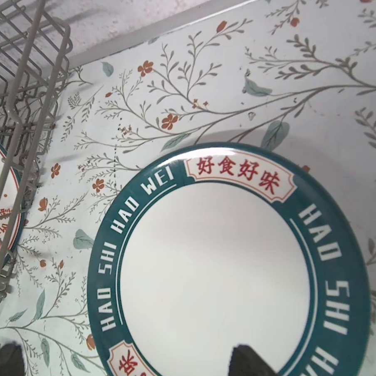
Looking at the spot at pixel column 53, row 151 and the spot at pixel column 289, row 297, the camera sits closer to the spot at pixel column 289, row 297.
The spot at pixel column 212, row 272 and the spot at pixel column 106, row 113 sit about 19.8 cm from each other.
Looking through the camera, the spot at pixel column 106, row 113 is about 30.1 cm away.
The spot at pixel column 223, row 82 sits 25.6 cm from the camera.
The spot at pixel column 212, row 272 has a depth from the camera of 19.9 cm.
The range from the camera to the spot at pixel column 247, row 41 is 26.0 cm.
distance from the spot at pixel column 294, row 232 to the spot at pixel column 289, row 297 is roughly 3.6 cm
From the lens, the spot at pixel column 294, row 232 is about 18.7 cm away.
